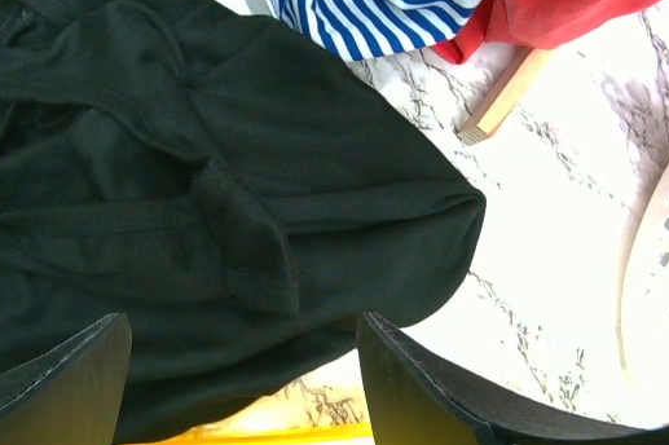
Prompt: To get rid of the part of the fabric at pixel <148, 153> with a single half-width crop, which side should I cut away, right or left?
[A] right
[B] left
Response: B

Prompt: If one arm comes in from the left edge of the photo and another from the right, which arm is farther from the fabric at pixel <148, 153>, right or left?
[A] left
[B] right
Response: B

